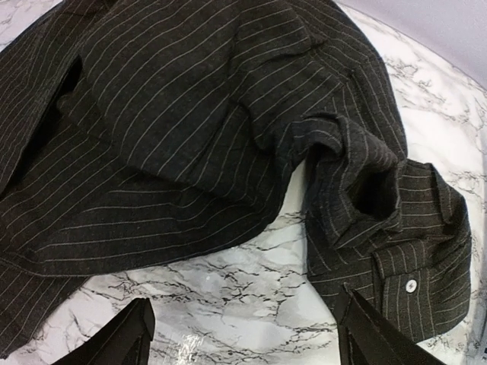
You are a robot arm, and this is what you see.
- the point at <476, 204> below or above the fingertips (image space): Above
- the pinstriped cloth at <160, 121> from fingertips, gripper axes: Left 5.0 cm; up 5.1 cm; forward 10.0 cm
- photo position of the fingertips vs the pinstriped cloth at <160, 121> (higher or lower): Lower
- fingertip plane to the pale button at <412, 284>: 6.0 cm
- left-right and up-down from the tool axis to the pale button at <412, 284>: Right 15.0 cm; down 7.2 cm
